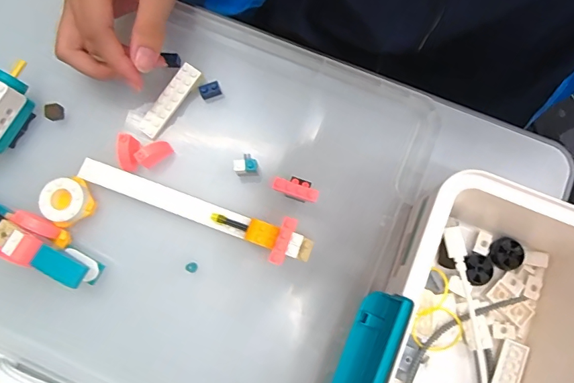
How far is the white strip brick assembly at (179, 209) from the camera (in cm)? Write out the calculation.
Edges: (81, 167), (310, 250)
Actual size ~ 17.7 cm
Apparent size = sqrt((310 - 81)**2 + (250 - 167)**2) = 244 px
Focal length ~ 420 px
Distance = focal length * actual size / apparent size = 420 * 17.7 / 244 = 30.5 cm
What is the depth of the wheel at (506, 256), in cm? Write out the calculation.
Edges: (487, 255), (524, 255)
Actual size ~ 2.7 cm
Apparent size = 524 - 487 = 37 px
Distance = focal length * actual size / apparent size = 420 * 2.7 / 37 = 30.6 cm
